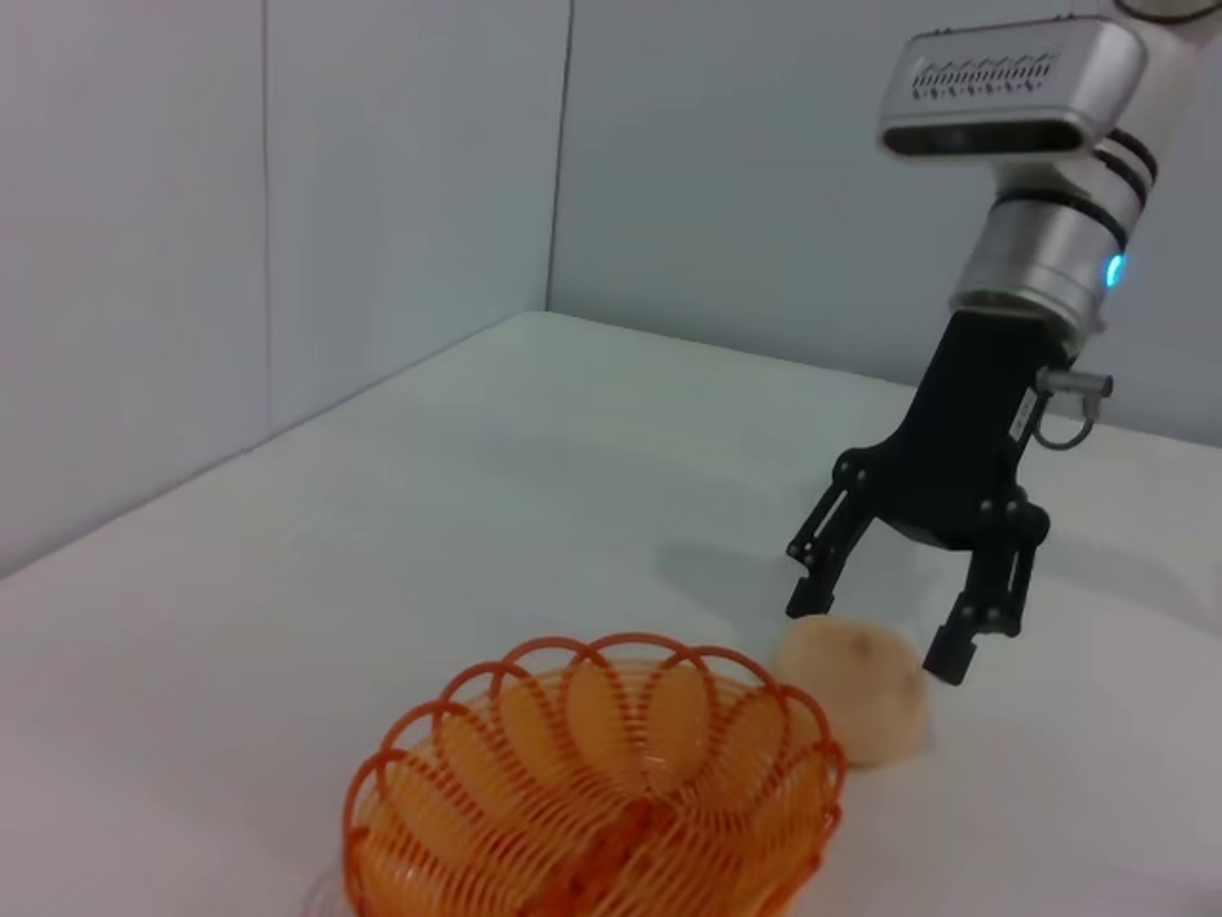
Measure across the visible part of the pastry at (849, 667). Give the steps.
Actual size ~ 6.8 cm
Edge pixels: (806, 617), (919, 750)
Size in pixels = sqrt((919 - 806)**2 + (750 - 617)**2) = 175 px
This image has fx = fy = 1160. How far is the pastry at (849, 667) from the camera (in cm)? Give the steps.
Distance from the camera = focal length * actual size / size in pixels = 1160 * 6.8 / 175 = 45.1 cm
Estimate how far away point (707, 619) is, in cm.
54.5
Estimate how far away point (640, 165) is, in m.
0.926
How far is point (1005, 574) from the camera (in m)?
0.438
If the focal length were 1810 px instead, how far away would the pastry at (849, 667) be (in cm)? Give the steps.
Distance from the camera = focal length * actual size / size in pixels = 1810 * 6.8 / 175 = 70.3 cm
